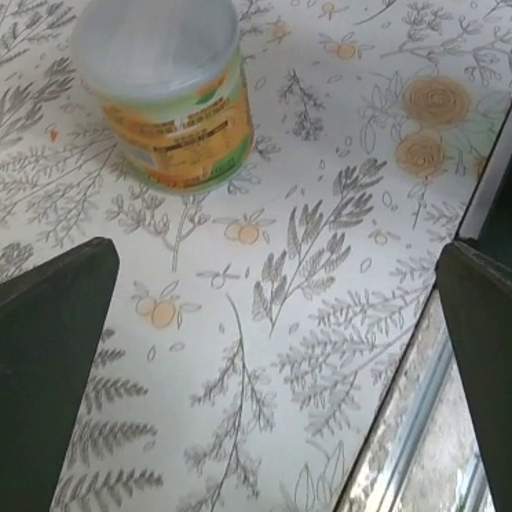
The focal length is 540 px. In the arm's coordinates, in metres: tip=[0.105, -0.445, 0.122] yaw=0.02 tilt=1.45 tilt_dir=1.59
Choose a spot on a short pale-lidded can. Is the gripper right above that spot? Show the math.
Short pale-lidded can: at (157, 54)
Spot straight below the gripper: (278, 363)
Gap right in the picture ≈ -0.051 m
Gap up in the picture ≈ 0.108 m
Picture right, in the arm's axes = (cos(yaw), sin(yaw)) = (cos(0.02), sin(0.02)) = (1.000, 0.020)
Picture up, in the arm's axes = (-sin(yaw), cos(yaw)) = (-0.020, 1.000)
Move = gap right × picture right + gap up × picture up = -0.051 × (1.000, 0.020) + 0.108 × (-0.020, 1.000) = (-0.053, 0.107) m
New position = tip + move = (0.105, -0.445) + (-0.053, 0.107) = (0.052, -0.338) m
Distance to move = √((-0.053)² + 0.107²) = 0.119 m
Lined up (within 0.02 m)? 0.119 ≥ 0.02, so no
